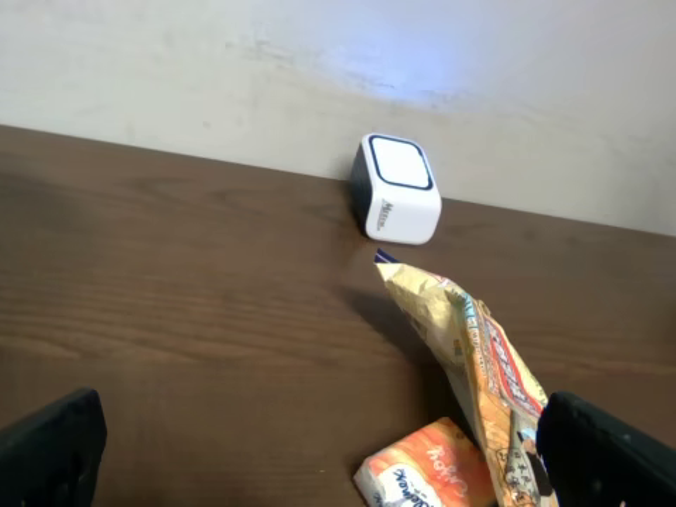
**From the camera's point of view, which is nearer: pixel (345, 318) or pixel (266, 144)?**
Pixel (345, 318)

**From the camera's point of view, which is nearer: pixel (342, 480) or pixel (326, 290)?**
Pixel (342, 480)

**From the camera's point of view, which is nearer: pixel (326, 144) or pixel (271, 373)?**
Pixel (271, 373)

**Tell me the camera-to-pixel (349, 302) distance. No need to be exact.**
About 418 mm

